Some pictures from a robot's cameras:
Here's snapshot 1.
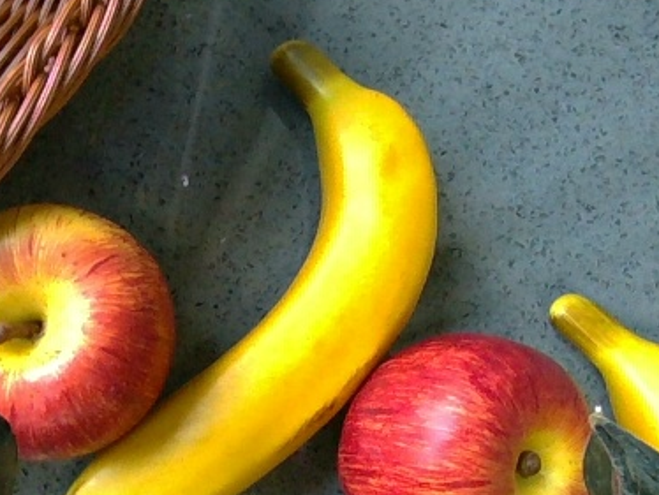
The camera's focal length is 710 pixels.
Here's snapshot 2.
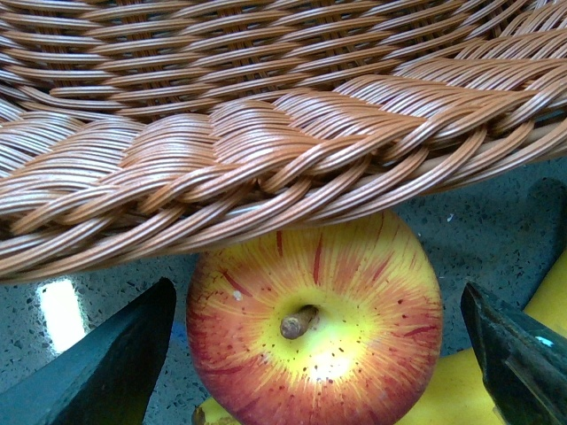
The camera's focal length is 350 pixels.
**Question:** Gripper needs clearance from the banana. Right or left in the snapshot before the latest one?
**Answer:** Right.

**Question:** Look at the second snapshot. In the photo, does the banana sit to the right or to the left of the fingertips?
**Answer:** Right.

